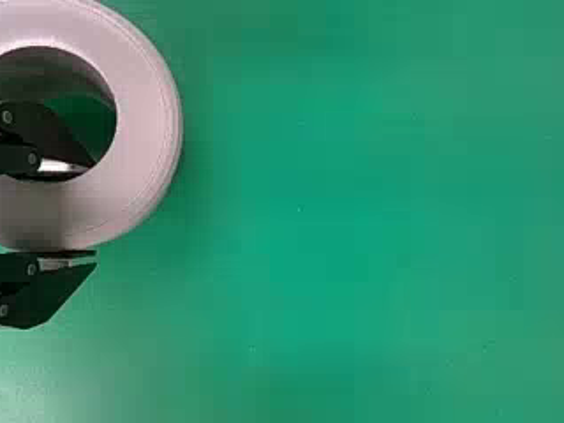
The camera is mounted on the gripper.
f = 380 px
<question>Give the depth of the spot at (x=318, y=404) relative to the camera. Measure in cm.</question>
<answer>24.8 cm</answer>
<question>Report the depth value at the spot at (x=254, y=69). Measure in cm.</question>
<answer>23.7 cm</answer>
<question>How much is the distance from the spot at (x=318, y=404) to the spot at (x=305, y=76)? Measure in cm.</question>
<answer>21.4 cm</answer>
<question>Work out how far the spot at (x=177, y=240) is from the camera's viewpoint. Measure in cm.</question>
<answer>21.8 cm</answer>
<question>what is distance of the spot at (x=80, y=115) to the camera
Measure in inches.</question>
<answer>7.9 in</answer>
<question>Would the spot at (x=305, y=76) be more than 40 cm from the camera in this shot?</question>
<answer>no</answer>
